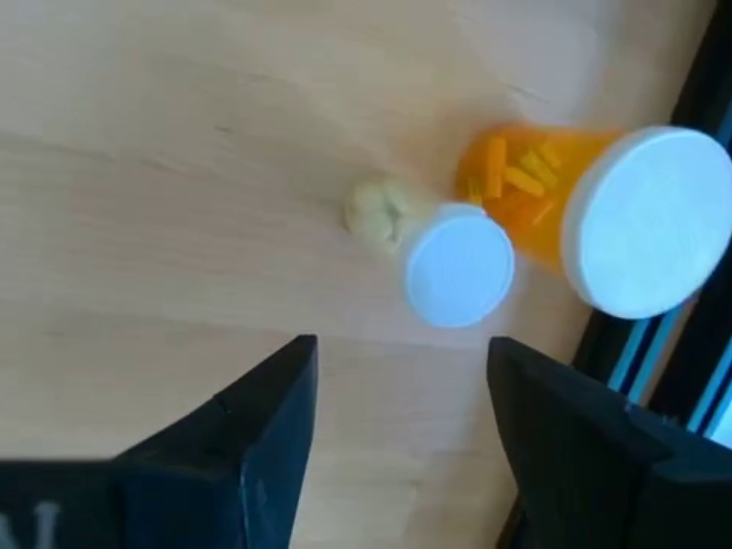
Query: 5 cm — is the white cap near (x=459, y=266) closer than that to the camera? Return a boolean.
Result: False
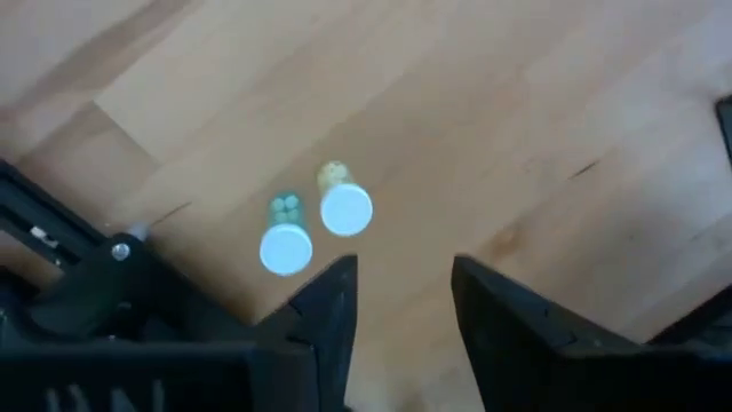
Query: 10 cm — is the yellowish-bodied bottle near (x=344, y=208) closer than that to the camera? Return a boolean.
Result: False
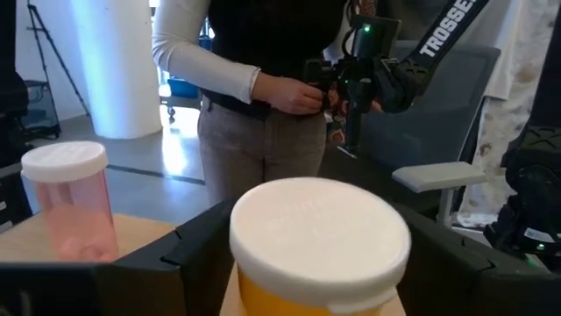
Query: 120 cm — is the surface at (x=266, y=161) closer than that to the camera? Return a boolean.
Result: True
